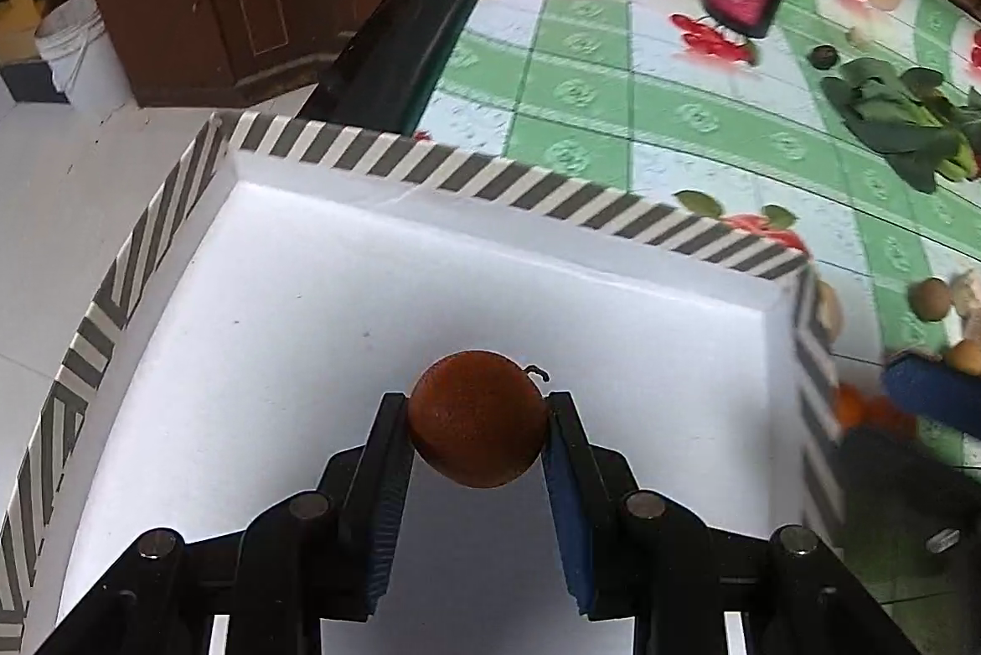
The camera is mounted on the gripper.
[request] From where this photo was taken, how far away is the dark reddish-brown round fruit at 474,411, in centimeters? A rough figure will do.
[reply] about 10 cm
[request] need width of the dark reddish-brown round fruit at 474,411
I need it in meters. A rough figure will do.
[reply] about 0.03 m
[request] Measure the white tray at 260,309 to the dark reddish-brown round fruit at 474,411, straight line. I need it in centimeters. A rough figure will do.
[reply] about 9 cm
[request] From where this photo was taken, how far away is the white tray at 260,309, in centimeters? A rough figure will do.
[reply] about 16 cm
